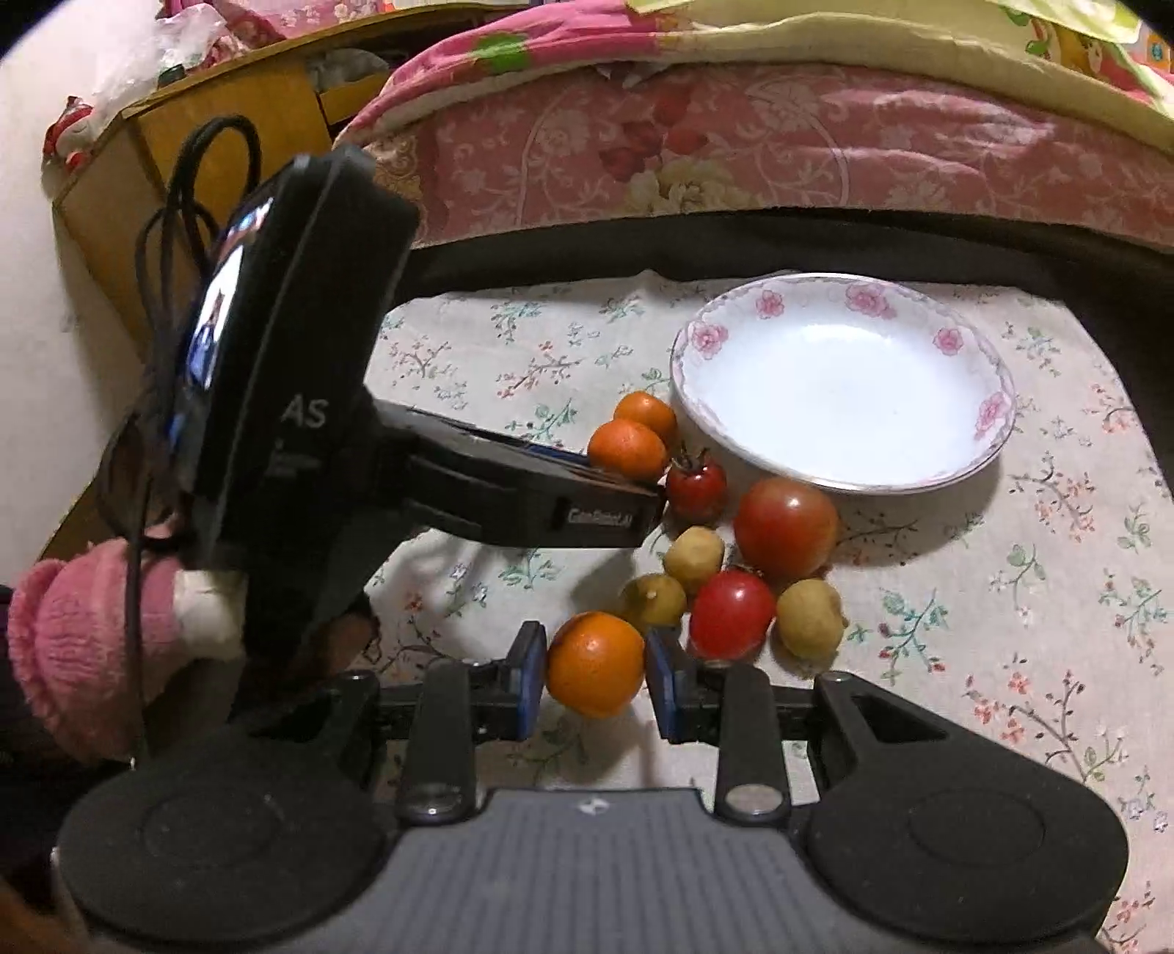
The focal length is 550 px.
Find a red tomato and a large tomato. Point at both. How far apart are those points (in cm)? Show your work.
Red tomato: pixel (732, 614), depth ≈ 19.8 cm
Large tomato: pixel (785, 525), depth ≈ 21.0 cm
Difference across the image ≈ 4.1 cm
Depth difference = 21.0 - 19.8 = 1.2 cm
Distance = sqrt(difference across the image^2 + depth difference^2) = sqrt(4.1^2 + 1.2^2) = 4.3 cm
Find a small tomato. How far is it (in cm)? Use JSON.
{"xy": [695, 489], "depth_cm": 23.9}
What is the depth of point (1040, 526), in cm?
20.9
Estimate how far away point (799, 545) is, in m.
0.21
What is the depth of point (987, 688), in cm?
17.8
